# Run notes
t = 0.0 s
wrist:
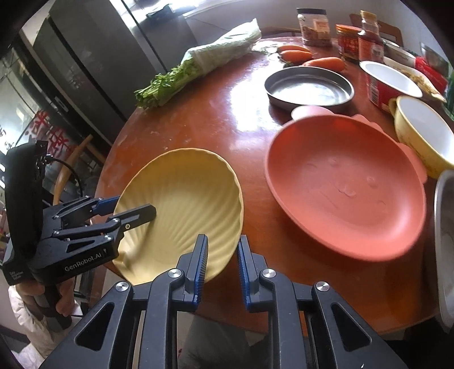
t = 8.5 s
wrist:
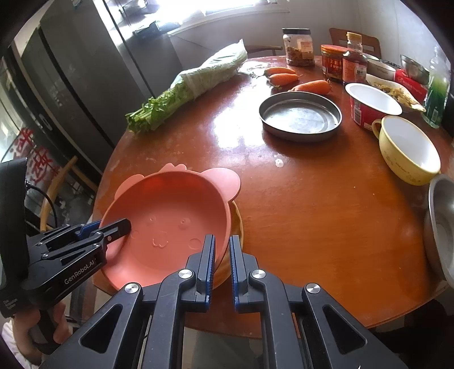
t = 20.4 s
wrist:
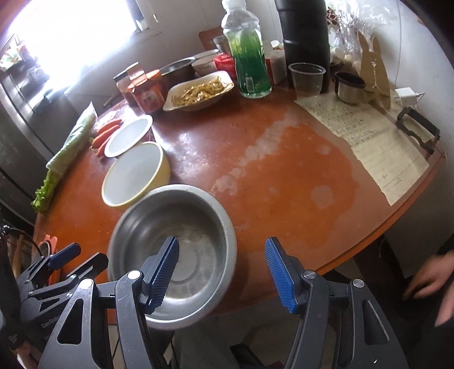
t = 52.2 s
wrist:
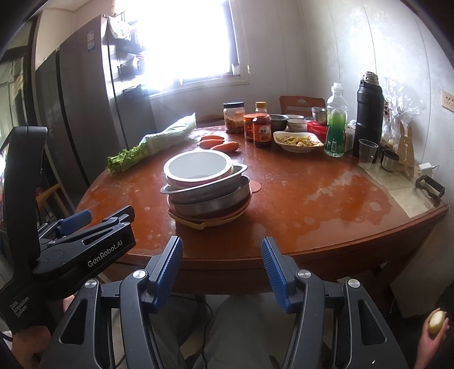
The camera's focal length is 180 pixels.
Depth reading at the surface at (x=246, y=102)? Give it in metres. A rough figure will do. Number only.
1.44
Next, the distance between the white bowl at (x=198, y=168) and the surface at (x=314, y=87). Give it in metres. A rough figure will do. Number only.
1.62
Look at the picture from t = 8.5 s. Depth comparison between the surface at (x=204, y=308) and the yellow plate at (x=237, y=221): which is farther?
yellow plate at (x=237, y=221)
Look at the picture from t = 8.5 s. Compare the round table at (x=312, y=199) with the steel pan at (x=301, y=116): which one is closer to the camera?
round table
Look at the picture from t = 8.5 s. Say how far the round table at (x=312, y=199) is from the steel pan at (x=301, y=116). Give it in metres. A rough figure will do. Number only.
0.16
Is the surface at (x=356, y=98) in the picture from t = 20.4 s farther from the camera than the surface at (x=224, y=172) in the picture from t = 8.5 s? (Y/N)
Y.
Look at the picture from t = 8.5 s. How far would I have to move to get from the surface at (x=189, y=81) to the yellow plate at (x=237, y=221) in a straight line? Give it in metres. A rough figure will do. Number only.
0.35
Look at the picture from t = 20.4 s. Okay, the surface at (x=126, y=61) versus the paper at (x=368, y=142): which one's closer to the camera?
paper at (x=368, y=142)
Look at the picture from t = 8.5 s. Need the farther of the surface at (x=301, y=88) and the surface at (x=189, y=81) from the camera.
surface at (x=189, y=81)
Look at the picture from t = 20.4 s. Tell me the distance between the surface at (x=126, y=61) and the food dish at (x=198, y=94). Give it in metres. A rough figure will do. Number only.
1.19
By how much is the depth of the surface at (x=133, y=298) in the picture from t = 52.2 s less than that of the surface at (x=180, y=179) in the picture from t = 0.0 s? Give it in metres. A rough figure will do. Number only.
0.12
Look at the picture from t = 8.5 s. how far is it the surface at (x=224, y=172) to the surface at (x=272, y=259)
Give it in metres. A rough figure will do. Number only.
0.09
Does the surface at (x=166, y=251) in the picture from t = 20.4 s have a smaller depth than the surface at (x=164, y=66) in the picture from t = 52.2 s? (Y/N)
Y.
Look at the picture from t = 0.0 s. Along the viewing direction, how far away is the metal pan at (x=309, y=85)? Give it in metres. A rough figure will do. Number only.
0.22
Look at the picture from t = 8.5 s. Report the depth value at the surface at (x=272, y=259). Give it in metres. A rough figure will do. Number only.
0.15
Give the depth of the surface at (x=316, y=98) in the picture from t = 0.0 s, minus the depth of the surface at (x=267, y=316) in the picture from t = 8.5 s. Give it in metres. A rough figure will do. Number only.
0.15
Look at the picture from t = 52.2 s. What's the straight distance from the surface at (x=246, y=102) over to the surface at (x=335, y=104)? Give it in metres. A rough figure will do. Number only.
1.21
